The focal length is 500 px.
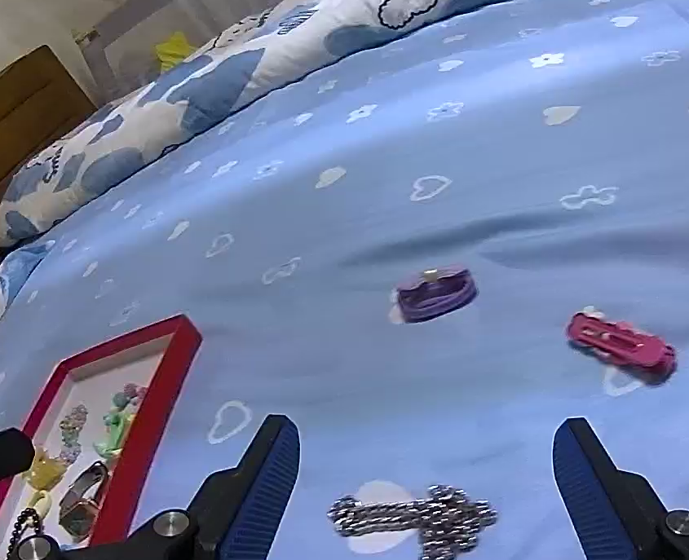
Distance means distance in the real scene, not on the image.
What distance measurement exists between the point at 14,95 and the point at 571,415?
201.5 centimetres

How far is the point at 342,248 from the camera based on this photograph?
0.408 meters

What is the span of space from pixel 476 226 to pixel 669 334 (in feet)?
0.531

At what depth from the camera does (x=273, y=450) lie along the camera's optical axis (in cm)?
10.4

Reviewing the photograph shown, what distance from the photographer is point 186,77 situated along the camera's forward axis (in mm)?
1148

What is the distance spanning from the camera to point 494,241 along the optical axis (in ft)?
1.043

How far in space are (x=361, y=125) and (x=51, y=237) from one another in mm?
993

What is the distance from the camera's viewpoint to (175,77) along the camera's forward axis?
120.2 centimetres

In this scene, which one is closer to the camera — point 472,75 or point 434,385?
point 434,385

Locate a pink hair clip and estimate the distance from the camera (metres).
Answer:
(622, 341), 0.204 metres

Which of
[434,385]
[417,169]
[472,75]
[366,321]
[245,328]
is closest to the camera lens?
[434,385]

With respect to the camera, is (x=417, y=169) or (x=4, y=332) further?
(x=4, y=332)

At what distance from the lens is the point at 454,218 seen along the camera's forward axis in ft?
1.193

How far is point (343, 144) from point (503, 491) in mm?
472

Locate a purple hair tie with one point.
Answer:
(436, 293)

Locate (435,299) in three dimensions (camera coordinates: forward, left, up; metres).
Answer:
(0.304, -0.056, -0.012)

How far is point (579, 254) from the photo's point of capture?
0.269 metres

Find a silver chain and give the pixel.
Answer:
(422, 518)

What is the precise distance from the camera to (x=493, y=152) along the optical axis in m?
0.413

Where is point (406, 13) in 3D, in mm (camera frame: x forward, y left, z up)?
(888, -106, 528)
